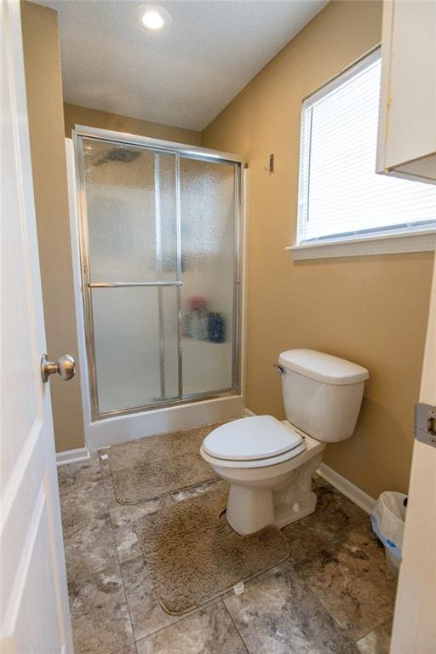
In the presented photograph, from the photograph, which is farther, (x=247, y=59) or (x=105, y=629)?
(x=247, y=59)

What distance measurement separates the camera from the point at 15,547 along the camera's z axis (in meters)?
0.45

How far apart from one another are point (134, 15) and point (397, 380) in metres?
2.19

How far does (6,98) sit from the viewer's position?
522mm

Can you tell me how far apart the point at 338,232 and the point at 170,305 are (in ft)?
4.04

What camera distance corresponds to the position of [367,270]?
4.68ft

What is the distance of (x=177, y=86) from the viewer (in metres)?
2.22

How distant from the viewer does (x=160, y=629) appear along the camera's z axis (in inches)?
40.7

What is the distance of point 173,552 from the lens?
1317mm

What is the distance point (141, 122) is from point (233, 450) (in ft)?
9.01

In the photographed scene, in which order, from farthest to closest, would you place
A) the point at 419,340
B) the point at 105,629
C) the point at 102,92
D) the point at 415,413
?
the point at 102,92, the point at 419,340, the point at 105,629, the point at 415,413

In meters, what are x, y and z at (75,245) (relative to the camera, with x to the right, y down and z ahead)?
(-0.84, -0.48, 1.86)

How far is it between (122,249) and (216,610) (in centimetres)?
190

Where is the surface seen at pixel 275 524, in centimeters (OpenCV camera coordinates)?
(26, 91, 145)

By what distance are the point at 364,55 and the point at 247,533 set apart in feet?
7.03

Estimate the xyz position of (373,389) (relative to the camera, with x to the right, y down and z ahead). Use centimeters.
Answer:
(71, 29, 145)

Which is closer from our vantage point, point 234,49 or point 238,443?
point 238,443

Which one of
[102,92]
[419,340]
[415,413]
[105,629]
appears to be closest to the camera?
[415,413]

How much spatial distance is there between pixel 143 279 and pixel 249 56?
4.95 feet

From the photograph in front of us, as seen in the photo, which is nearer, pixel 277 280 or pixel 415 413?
pixel 415 413

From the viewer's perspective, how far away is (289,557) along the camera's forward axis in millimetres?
1301

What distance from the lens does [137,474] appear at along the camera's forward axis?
183 cm

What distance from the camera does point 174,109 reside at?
2.54 metres
